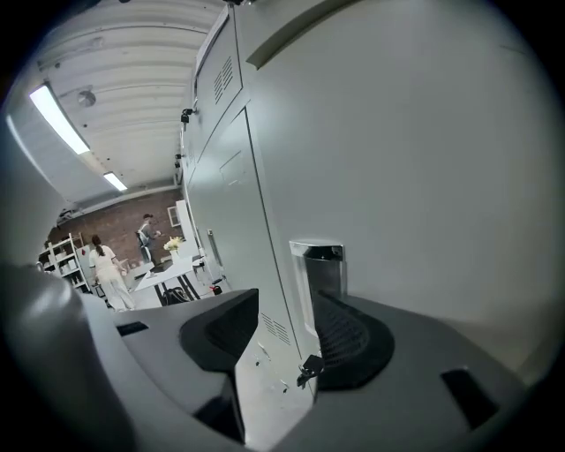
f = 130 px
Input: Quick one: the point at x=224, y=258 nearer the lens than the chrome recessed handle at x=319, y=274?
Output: No
